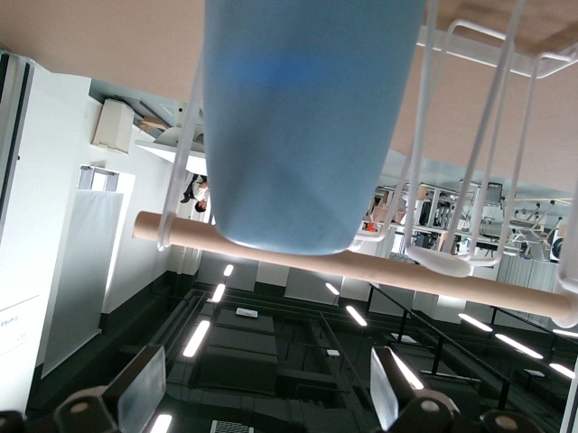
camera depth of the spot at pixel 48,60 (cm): 52.1
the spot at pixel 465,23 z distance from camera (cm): 22.3
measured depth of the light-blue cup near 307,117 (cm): 10.7
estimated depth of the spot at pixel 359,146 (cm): 11.4
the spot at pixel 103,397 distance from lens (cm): 11.3
